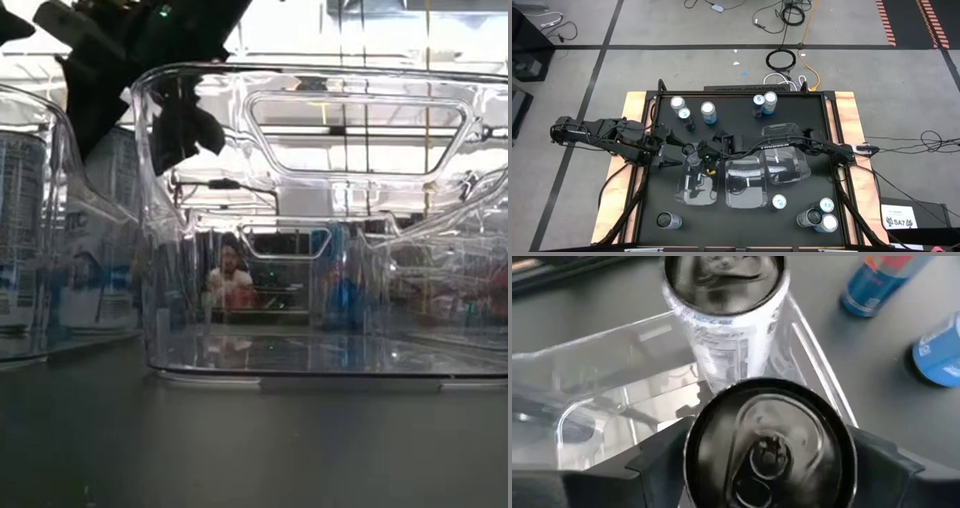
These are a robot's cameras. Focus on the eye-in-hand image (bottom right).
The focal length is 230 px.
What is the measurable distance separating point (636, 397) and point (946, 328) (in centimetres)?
30.2

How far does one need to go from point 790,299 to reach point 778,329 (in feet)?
0.137

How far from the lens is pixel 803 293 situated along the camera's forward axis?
0.936ft

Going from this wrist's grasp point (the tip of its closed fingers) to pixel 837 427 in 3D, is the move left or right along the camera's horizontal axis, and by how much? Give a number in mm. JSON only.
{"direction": "right", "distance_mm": 24}

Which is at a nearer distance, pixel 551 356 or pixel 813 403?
pixel 813 403

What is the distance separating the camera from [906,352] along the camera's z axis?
258 mm

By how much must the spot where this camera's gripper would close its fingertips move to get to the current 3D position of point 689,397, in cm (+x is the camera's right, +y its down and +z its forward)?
(-6.0, -0.3, 13.6)

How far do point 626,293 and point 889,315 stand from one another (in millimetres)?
329

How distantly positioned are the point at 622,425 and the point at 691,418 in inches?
6.82

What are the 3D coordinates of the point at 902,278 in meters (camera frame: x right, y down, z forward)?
(0.153, -0.096, 0.206)

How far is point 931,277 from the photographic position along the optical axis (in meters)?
0.289

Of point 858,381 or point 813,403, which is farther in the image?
point 858,381

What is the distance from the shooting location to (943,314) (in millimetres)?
272

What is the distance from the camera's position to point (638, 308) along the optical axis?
282 mm

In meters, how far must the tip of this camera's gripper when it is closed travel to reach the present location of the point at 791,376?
0.153

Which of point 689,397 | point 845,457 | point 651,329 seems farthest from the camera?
point 651,329

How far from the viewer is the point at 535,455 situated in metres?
0.229

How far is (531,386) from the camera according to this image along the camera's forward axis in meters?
0.252

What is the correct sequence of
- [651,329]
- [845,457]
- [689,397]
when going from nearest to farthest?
[845,457], [689,397], [651,329]

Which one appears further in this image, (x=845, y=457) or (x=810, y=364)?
(x=810, y=364)

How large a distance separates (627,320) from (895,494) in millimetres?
299

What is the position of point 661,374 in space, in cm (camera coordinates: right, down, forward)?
(-8.4, -1.1, 25.4)

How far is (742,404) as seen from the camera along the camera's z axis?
83 mm

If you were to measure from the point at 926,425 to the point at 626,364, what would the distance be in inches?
13.03

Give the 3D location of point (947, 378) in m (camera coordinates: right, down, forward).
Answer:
(0.204, -0.005, 0.217)

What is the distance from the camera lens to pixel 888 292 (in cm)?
22.5

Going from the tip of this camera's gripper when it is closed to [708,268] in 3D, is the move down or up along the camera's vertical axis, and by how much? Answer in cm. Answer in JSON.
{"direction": "up", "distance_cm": 6.7}
